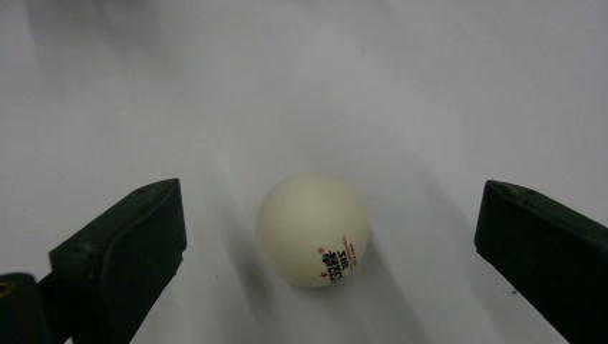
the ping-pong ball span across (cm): 3.8
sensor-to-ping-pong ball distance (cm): 9.4
